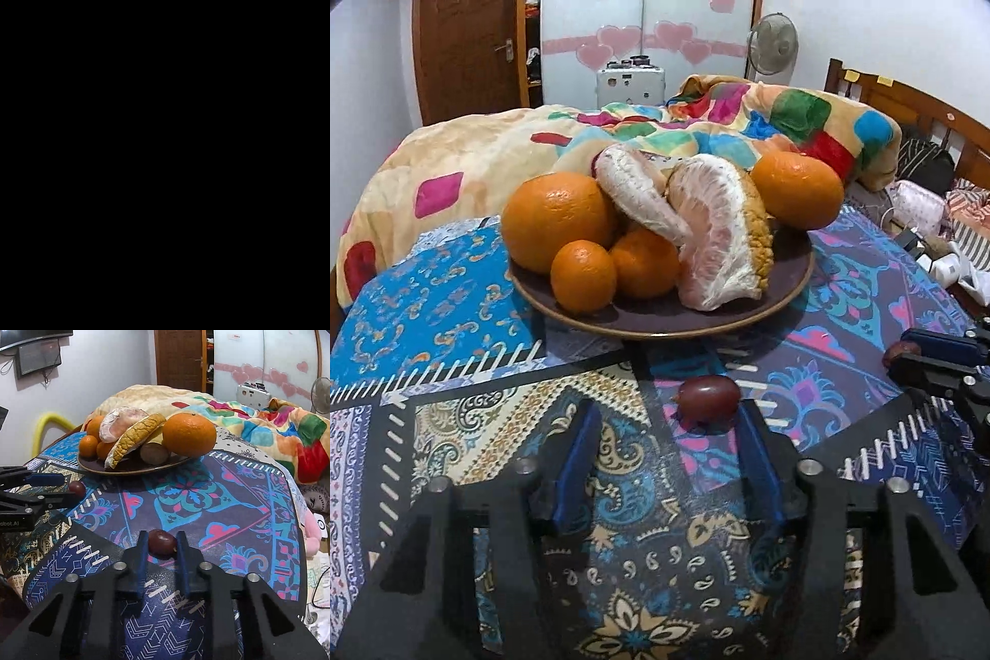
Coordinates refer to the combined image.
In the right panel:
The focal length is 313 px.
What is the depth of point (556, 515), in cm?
6.1
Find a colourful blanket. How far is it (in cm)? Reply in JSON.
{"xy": [718, 117], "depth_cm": 73.1}
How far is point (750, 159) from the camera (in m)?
0.50
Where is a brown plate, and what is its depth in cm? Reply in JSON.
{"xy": [789, 297], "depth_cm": 14.2}
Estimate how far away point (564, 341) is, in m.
0.15
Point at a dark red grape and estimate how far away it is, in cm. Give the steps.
Location: (709, 399)
Opposite edges: (676, 401), (741, 396)
Apparent size = √((741 − 676)² + (401 − 396)²) = 65 px
True size ≈ 2.5 cm
Distance = focal length × true size ÷ apparent size = 313 × 2.5 ÷ 65 = 12.0 cm
